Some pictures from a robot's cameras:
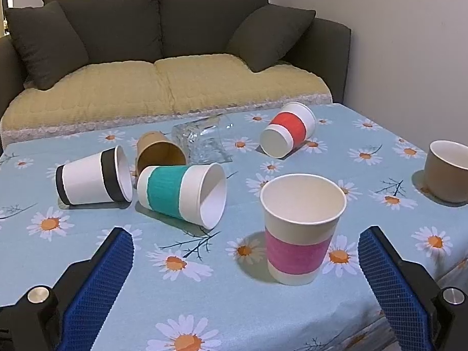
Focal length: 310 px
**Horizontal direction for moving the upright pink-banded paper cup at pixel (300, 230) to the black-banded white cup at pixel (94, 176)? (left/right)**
Left

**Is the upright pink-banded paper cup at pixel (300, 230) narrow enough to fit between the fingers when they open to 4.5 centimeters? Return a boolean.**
False

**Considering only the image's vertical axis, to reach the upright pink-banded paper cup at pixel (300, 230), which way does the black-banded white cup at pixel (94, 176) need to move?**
Down

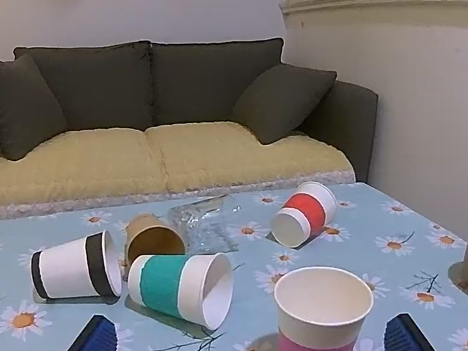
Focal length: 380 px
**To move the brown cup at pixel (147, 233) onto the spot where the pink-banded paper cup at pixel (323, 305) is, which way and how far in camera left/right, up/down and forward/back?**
Right by 17.3 centimeters, down by 5.0 centimeters, back by 13.4 centimeters

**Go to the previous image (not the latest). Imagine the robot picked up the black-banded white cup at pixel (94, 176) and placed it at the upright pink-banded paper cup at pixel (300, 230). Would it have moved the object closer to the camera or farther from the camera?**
Closer

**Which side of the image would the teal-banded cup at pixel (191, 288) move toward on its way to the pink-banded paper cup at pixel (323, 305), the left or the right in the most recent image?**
Right

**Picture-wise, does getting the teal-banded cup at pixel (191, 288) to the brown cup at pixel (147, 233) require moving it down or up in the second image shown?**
Up

